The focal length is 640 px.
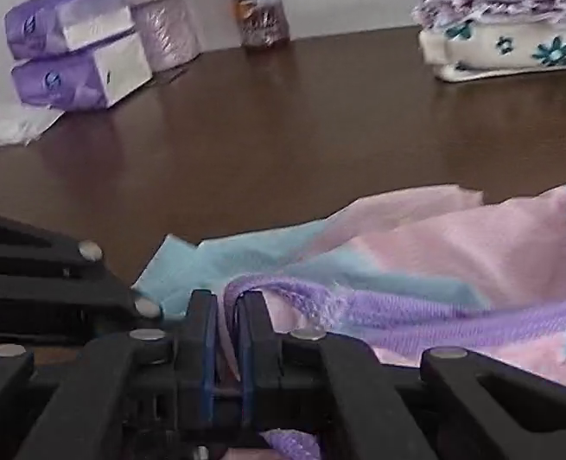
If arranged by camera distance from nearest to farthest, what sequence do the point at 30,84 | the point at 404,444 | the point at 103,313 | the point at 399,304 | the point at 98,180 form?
1. the point at 404,444
2. the point at 103,313
3. the point at 399,304
4. the point at 98,180
5. the point at 30,84

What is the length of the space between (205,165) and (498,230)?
28.6 centimetres

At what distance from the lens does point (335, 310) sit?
0.225 metres

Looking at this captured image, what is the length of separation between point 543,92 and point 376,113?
0.138 meters

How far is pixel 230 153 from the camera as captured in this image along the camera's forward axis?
511mm

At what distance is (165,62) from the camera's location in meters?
0.805

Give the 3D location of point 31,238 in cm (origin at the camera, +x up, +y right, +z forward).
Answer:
(-0.3, -7.2, 17.7)

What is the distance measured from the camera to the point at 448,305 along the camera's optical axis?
0.760 feet

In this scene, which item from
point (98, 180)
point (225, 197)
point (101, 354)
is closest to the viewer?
point (101, 354)

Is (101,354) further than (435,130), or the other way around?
(435,130)

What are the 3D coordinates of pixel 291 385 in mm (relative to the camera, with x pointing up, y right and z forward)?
(-24, 2, 99)

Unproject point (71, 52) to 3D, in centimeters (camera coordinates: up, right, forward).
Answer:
(19.3, -23.2, 66.5)

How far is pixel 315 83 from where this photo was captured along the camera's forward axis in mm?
623

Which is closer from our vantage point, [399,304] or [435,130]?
[399,304]

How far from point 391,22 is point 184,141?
0.361 metres

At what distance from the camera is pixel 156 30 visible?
78.2 cm

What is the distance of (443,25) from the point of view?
0.510 meters

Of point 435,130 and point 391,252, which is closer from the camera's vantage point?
point 391,252

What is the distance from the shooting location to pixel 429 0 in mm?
508

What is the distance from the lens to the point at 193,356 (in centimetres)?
10.7

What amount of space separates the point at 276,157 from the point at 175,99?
0.246 m

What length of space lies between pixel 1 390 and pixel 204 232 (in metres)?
0.327

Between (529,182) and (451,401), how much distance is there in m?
0.312
